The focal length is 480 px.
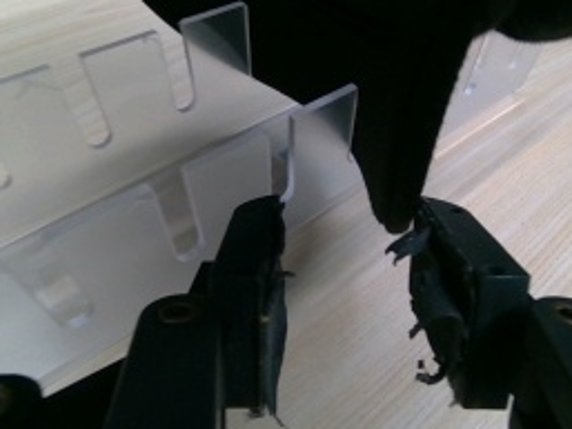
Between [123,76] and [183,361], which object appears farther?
[123,76]

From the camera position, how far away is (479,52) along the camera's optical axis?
0.734ft

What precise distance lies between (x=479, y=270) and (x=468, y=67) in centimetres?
17.8

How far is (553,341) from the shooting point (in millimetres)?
65

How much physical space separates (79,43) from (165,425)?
29.0 cm

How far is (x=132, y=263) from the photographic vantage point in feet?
0.407

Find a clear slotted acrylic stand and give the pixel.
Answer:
(58,223)

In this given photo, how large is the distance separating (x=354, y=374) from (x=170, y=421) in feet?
0.423

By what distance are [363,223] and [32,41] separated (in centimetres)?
22.5

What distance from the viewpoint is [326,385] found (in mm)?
169

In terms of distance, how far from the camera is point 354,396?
168 millimetres

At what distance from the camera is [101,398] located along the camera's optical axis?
6.8cm

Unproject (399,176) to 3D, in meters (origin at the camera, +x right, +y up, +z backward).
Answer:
(0.026, 0.009, -0.108)

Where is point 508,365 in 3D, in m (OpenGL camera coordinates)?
(0.037, -0.025, -0.078)

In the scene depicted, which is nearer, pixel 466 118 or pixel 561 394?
pixel 561 394

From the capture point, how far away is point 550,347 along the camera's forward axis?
0.064m

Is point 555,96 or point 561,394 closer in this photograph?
point 561,394

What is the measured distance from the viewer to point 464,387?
8.2 centimetres
